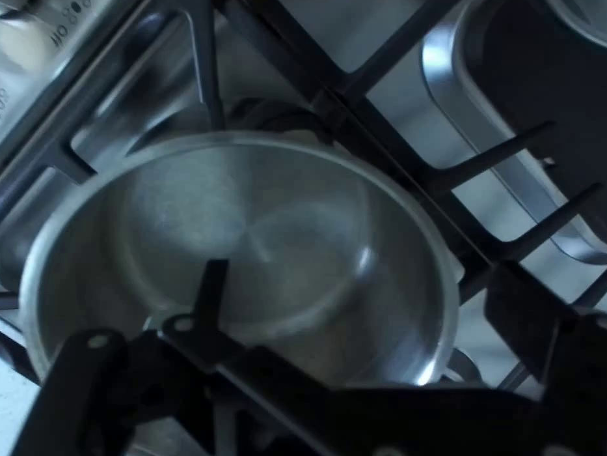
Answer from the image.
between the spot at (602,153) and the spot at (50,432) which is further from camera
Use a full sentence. Between the spot at (50,432) and the spot at (602,153), the one that lies farther from the camera is the spot at (602,153).
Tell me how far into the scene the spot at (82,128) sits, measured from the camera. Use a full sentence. The spot at (82,128) appears at a camera distance of 27.5 cm.
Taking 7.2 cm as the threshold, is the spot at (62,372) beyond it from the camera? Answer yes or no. yes
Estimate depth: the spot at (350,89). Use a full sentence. The camera is separated from the spot at (350,89) by 25.5 cm.
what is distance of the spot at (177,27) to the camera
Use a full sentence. The scene depth at the spot at (177,27) is 25.8 cm.
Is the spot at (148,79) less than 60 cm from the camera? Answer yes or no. yes
